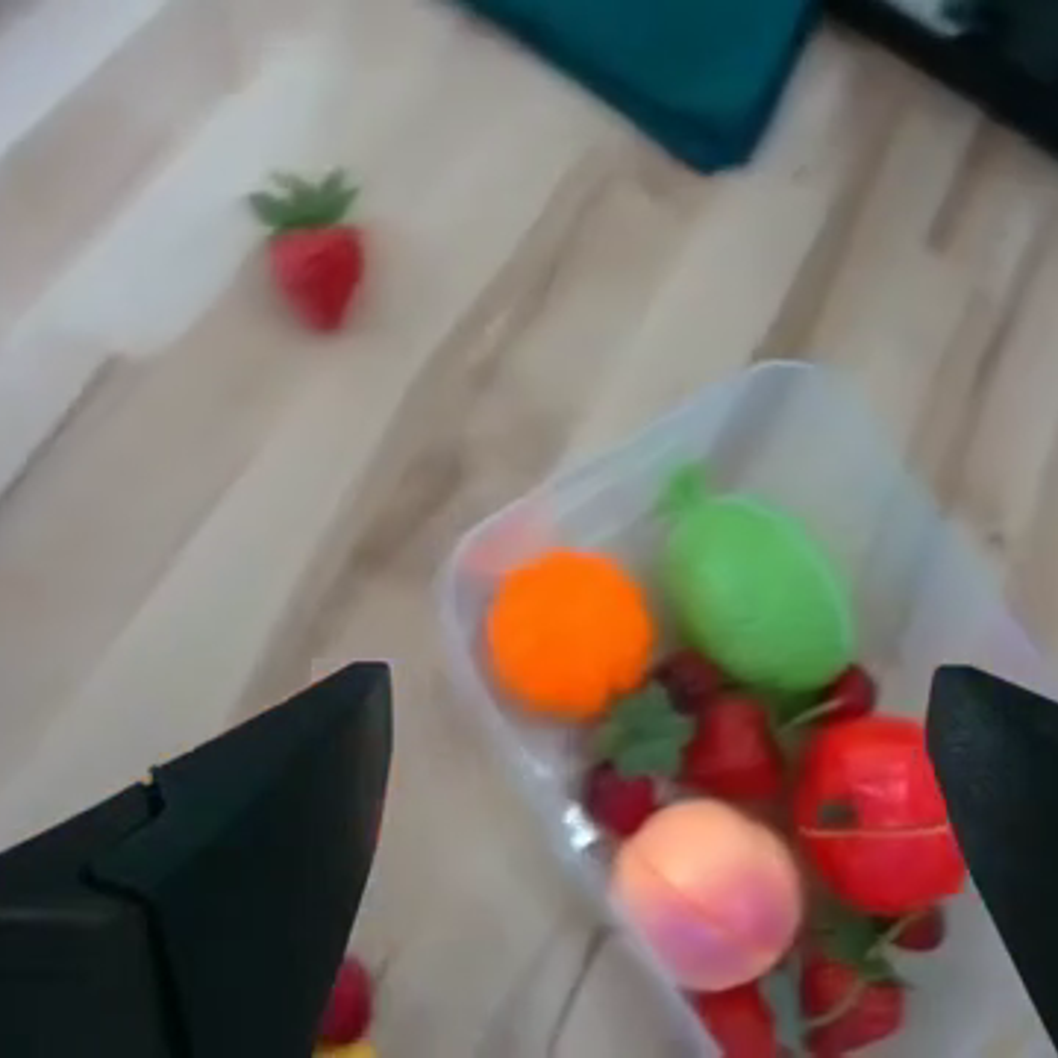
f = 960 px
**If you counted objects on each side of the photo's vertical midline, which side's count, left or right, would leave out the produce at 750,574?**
left

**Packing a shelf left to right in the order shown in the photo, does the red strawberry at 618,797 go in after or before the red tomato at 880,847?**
before

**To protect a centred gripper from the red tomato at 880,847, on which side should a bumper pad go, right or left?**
right

